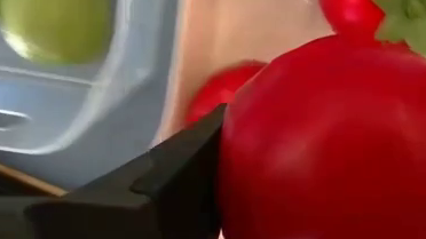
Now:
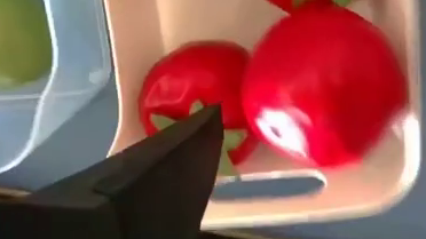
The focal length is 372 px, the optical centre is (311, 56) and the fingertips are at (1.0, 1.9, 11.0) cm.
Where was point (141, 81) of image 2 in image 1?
[197, 89]
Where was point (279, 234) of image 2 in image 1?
out of view
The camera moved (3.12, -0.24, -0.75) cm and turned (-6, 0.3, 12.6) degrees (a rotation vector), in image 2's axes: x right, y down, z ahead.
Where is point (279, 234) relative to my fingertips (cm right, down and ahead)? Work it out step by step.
Match in image 1: out of view, so can't triangulate
Estimated depth ≈ 28.6 cm
Right of the camera ≈ -2.4 cm
Down from the camera ≈ 13.9 cm
Offset = (right, down, depth) − fingertips = (-2.4, 13.9, 28.6) − (1.0, 1.9, 11.0) = (-3.4, 12.0, 17.6) cm
Would closing now pinch that exact spot? no
